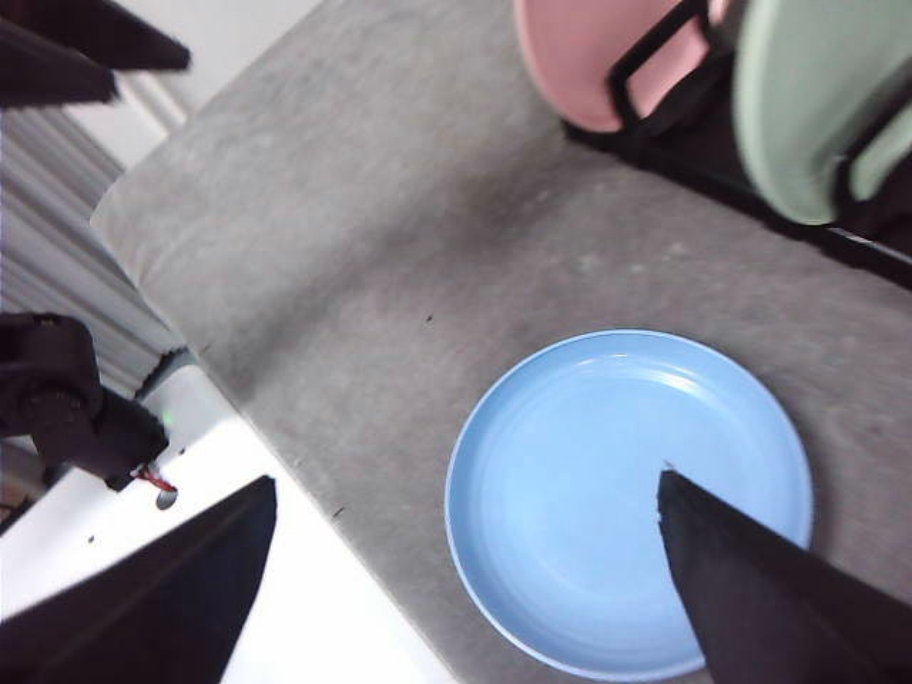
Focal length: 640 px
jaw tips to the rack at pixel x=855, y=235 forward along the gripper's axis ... 0.281m.
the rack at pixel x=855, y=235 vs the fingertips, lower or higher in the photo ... Higher.
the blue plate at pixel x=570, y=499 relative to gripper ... Right 0.061m, down 0.155m, forward 0.218m.
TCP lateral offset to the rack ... Right 0.234m.
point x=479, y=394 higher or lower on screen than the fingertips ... Higher.
